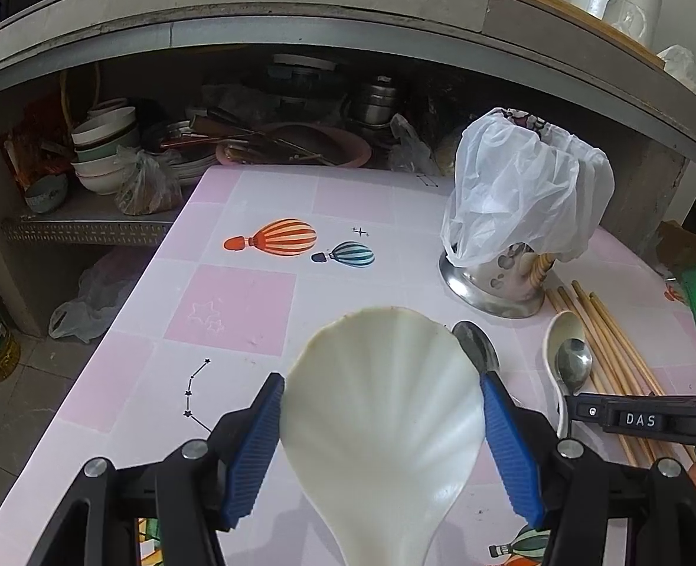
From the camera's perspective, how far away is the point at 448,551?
15.2 cm

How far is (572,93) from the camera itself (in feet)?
1.25

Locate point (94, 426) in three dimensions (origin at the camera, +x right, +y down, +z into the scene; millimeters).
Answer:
(-166, 90, 178)

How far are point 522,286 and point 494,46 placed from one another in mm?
283

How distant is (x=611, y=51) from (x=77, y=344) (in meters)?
1.23

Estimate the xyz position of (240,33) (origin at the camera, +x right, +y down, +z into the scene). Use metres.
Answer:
(-0.139, -0.301, 0.352)

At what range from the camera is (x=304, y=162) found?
554mm

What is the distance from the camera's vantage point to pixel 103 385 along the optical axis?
208 millimetres

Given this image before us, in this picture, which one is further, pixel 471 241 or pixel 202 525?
pixel 471 241

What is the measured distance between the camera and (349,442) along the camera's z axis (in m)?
0.10

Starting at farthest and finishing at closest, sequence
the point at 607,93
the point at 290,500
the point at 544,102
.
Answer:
the point at 544,102
the point at 607,93
the point at 290,500

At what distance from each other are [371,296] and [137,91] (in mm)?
1001

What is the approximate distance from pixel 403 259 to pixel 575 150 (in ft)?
0.67

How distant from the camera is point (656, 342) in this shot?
12.18 inches

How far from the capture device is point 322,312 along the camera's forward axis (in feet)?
0.98

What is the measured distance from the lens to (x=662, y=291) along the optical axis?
1.288ft

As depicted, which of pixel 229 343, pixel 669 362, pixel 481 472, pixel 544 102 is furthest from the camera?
pixel 544 102

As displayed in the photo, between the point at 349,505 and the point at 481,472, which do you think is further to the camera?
the point at 481,472

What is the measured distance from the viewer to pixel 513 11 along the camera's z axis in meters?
0.29

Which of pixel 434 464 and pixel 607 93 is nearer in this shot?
pixel 434 464

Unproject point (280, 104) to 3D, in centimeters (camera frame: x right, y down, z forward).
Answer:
(-15.5, -39.1, 72.3)

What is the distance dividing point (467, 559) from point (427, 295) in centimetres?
23.0

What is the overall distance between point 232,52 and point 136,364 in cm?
77.3
